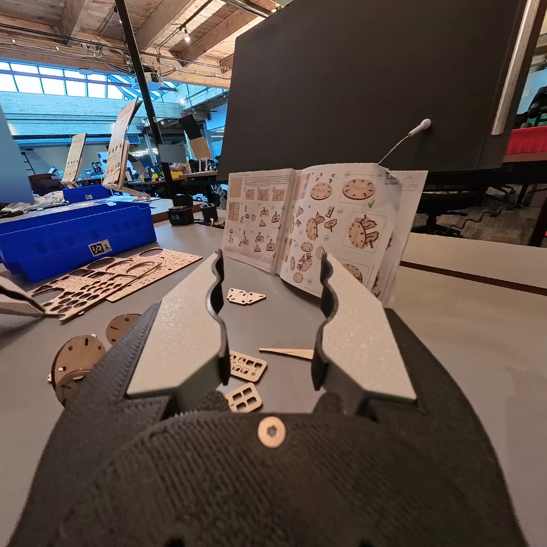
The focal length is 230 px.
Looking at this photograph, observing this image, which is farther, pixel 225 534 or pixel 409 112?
pixel 409 112

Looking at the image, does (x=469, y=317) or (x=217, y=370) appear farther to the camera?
(x=469, y=317)

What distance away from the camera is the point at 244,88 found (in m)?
0.459

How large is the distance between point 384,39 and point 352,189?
210mm

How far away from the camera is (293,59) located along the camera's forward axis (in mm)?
386

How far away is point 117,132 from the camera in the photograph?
4.027 feet

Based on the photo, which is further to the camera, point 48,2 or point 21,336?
point 48,2

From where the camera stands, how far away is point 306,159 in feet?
1.230

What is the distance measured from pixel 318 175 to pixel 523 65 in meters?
0.217

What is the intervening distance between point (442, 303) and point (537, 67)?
6031mm

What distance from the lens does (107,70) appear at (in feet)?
15.579

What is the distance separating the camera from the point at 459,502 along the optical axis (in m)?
0.041

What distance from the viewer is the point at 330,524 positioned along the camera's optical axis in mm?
38

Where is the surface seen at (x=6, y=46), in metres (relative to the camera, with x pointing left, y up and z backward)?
(4.608, 3.925, -3.959)

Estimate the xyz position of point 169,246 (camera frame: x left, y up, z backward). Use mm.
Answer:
(269, 71, -594)

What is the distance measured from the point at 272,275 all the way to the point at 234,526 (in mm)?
352

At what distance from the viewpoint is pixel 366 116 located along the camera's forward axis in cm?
31.6

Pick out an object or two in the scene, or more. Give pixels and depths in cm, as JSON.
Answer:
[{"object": "booklet", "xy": [313, 222], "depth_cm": 31.3}]
